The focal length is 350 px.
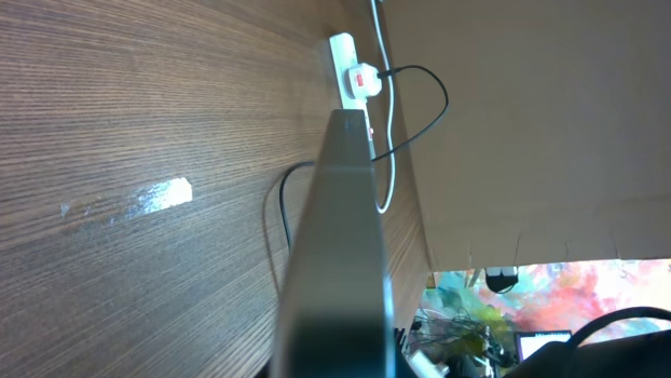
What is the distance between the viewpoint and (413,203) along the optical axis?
895 mm

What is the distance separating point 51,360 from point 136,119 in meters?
0.14

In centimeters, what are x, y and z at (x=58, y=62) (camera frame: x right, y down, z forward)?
(-15.4, -7.1, 19.6)

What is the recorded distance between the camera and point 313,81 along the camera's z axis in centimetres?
47.6

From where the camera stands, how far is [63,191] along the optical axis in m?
0.19

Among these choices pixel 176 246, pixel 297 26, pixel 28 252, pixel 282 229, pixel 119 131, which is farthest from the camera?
pixel 297 26

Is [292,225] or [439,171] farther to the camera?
[439,171]

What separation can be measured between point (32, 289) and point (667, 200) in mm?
1032

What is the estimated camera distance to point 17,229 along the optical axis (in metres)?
0.17

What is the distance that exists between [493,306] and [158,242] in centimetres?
260.7

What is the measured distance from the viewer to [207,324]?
26.0cm

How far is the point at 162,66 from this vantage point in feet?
0.84

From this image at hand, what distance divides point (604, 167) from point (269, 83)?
30.62 inches

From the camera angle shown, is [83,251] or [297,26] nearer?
[83,251]

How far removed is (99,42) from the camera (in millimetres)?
218

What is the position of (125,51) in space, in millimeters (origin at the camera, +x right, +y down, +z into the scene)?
(-139, -91, 233)

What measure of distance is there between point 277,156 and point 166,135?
0.449 feet

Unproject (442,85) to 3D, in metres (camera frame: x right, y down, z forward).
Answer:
(0.265, -0.254, 0.858)

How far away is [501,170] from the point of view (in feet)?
2.79

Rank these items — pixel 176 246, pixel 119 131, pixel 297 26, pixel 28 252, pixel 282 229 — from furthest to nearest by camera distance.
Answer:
pixel 297 26
pixel 282 229
pixel 176 246
pixel 119 131
pixel 28 252

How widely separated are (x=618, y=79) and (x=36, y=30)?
940 millimetres

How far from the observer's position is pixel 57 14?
0.651ft

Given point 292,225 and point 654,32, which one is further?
point 654,32
